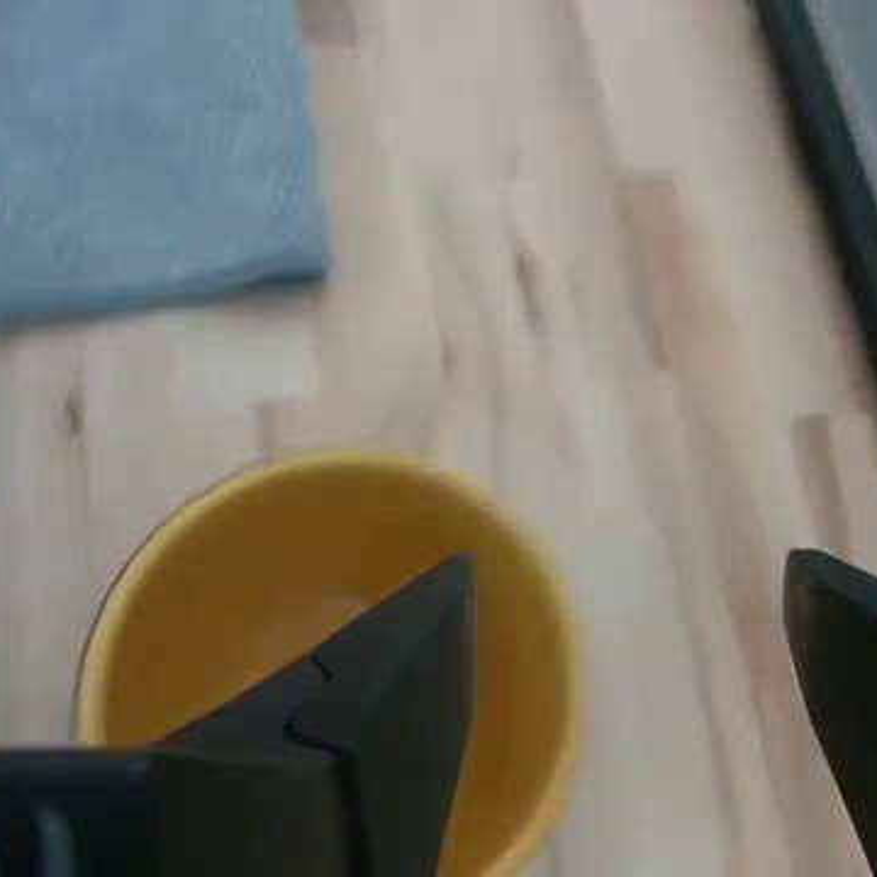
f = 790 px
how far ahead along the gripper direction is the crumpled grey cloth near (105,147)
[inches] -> About 6.8 in.
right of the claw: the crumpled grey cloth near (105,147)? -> nope
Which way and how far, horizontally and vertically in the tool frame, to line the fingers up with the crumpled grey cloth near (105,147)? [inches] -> 6.1 in left, 2.2 in up.
